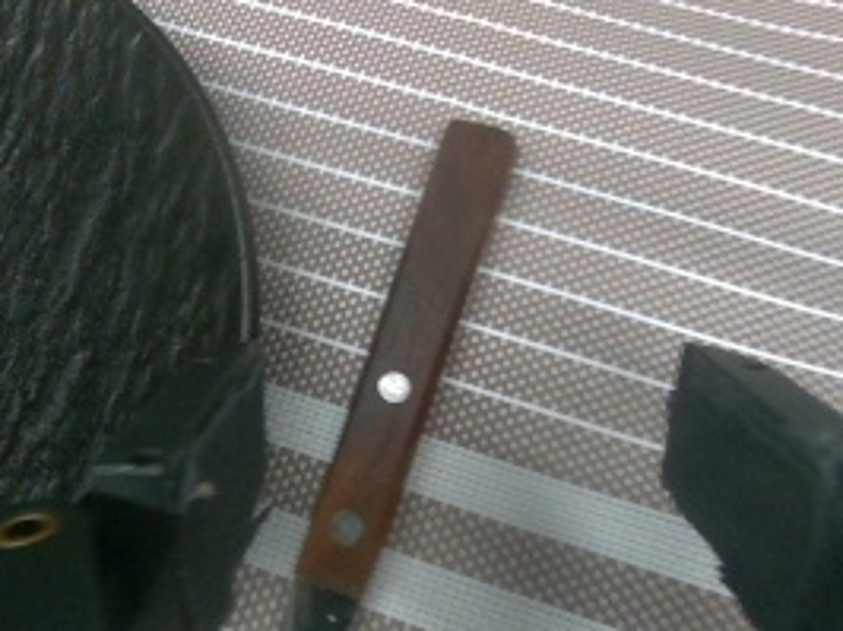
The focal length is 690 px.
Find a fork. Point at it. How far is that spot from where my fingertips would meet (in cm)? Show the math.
Where the fingertips would meet: pixel (452, 407), depth ≈ 11.2 cm
Fork: pixel (410, 369), depth ≈ 12.8 cm
Ahead = object depth - fingertip depth = 12.8 - 11.2 = 1.6 cm
Right of the fingertips ≈ -0.6 cm
Down from the fingertips ≈ -0.6 cm
Total distance = sqrt(ahead^2 + right^2 + down^2) = sqrt(1.6^2 + (-0.6)^2 + (-0.6)^2) = 1.8 cm
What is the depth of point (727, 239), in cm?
14.2
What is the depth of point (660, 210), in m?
0.145
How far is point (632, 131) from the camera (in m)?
0.151
